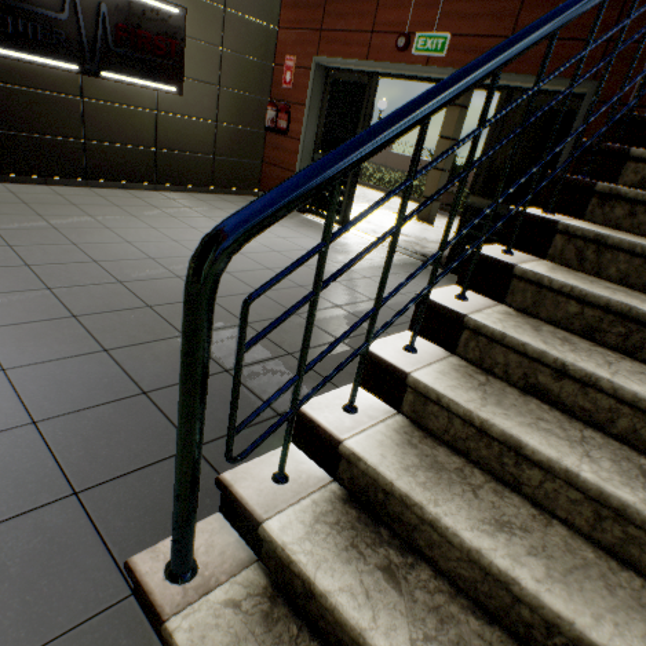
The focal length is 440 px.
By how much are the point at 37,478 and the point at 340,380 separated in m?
1.66

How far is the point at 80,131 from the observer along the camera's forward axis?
604 centimetres

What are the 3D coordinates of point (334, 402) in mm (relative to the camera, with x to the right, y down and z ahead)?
(39, 293, 1569)

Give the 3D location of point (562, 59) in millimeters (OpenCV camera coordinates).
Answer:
(2441, -2657, 4689)

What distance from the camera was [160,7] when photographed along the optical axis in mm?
6103

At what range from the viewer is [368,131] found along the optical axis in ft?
3.45

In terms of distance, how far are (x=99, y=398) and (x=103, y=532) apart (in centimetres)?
82

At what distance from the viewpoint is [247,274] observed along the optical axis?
4.27 meters

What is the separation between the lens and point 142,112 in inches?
255

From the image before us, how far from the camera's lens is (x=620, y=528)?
112 cm

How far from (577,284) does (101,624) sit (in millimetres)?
1942

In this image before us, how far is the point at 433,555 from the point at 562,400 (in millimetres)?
682

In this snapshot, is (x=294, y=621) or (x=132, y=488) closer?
(x=294, y=621)

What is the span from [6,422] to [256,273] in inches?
107

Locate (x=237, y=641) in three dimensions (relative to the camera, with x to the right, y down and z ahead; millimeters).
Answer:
(-223, 831, 1092)

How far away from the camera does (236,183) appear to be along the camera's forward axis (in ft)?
26.2

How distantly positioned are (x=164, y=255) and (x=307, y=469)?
3403mm

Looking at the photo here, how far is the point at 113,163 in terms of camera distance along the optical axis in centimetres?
647

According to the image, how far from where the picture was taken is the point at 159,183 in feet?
23.1

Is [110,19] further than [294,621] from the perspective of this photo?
Yes

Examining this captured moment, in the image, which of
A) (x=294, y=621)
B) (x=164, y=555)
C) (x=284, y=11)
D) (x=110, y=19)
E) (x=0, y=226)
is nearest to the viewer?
(x=294, y=621)

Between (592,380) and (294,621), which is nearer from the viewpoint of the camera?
(294,621)

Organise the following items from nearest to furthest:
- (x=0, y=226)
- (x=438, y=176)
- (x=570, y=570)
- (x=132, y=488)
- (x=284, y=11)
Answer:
(x=570, y=570)
(x=132, y=488)
(x=0, y=226)
(x=284, y=11)
(x=438, y=176)
